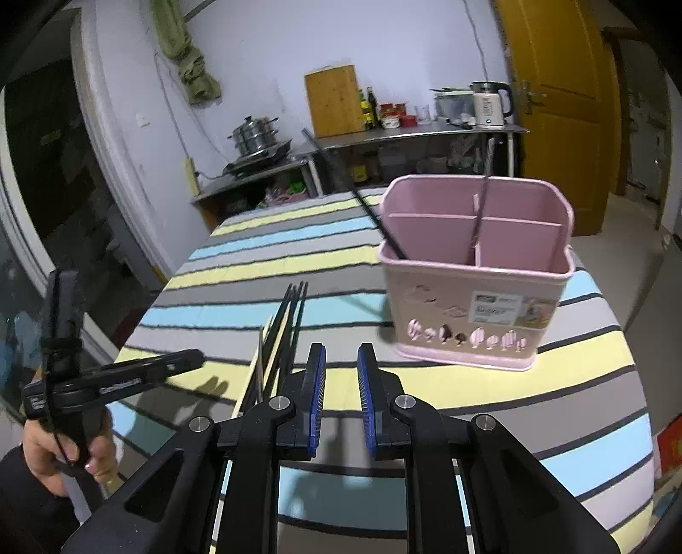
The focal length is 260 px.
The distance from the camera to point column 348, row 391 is 227mm.
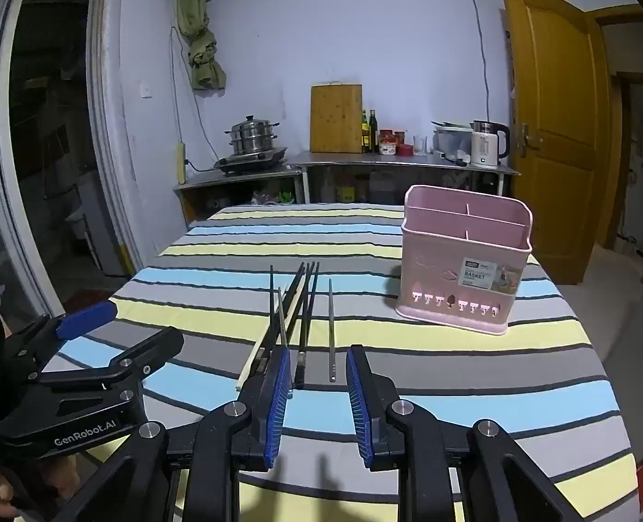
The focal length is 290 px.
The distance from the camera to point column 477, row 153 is 1172mm.
